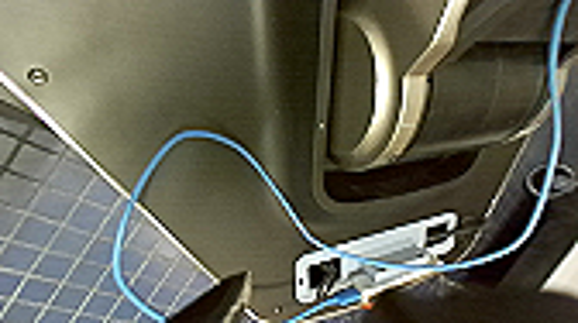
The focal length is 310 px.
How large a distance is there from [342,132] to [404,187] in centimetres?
11.9

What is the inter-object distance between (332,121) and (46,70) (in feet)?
0.61

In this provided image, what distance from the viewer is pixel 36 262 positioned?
50.1 centimetres

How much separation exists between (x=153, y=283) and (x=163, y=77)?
518 mm

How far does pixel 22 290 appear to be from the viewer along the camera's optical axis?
1.660ft

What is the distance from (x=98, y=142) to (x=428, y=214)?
1.084 feet

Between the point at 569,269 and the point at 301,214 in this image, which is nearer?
the point at 301,214

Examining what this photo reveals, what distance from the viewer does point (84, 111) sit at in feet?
0.63

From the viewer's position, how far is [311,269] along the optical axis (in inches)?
11.72

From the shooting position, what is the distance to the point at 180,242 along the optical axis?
9.26 inches

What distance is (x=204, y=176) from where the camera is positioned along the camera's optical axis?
0.23 meters

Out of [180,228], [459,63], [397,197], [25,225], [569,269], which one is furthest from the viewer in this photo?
[569,269]

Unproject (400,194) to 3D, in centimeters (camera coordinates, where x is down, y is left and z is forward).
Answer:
(2.3, -11.1, 29.3)

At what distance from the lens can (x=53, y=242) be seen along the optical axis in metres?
0.50

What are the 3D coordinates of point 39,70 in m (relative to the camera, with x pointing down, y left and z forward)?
(-0.058, 0.143, 0.179)

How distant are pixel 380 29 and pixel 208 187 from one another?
0.16 meters

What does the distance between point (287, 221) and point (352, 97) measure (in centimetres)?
12.4

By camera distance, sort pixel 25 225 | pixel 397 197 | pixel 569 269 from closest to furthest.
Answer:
pixel 397 197, pixel 25 225, pixel 569 269

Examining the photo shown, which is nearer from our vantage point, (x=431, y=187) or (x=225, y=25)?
(x=225, y=25)

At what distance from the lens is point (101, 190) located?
50.8cm

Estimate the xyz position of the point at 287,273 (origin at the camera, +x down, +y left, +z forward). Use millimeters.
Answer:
(98, -2, 290)

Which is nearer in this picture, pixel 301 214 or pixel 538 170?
pixel 301 214

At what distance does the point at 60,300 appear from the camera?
1.764ft
